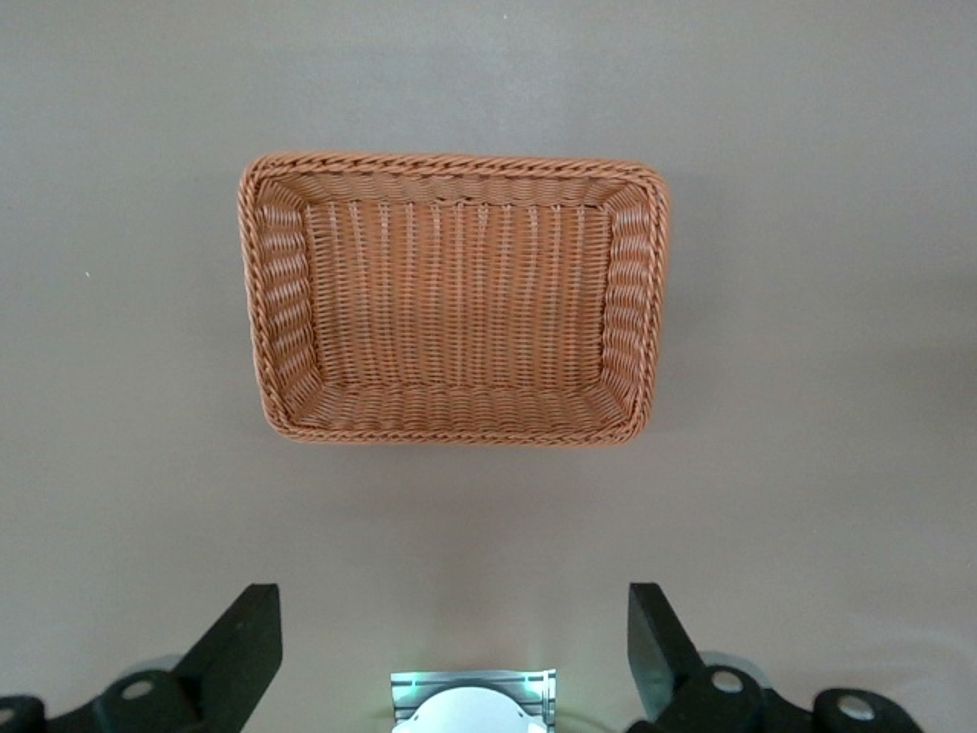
Check whether the brown basket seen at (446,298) lies right of the TCP.
a) Yes
b) No
b
Say whether I should move up or down, in my camera's view, to point at the brown basket.
a) up
b) down
a
i need the depth for the brown basket
a) 261.3 cm
b) 92.1 cm
c) 155.1 cm
d) 54.7 cm
d
